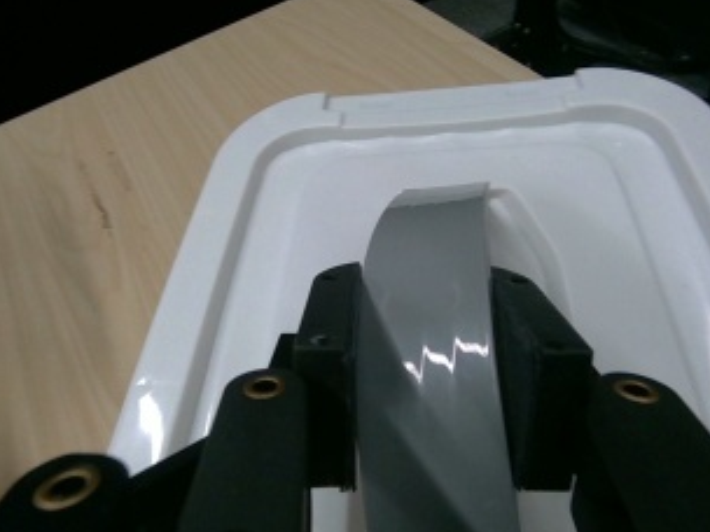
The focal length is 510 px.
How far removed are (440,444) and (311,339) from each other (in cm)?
2.6

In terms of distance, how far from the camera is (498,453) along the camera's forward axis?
7.6 cm

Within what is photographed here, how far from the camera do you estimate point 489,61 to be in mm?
418

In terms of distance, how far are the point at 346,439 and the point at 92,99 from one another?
0.498 metres

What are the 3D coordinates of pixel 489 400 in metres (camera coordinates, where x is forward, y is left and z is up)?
(0.079, -0.021, -0.021)

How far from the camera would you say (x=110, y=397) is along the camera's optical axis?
28.3 centimetres

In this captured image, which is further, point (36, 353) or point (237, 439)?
point (36, 353)

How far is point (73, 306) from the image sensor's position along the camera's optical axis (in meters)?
0.327

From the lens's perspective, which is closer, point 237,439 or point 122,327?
point 237,439

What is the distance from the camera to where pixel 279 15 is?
520 millimetres

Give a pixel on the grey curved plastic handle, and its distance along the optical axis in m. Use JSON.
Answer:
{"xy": [435, 374], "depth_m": 0.083}

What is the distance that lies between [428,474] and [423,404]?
11mm

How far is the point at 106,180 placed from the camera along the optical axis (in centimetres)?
39.9

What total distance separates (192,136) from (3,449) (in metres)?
0.255

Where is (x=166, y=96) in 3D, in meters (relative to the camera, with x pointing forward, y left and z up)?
(0.457, 0.167, 0.151)

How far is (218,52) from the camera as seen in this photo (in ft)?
1.615

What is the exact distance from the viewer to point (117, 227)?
14.40 inches

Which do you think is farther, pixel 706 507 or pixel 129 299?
pixel 129 299
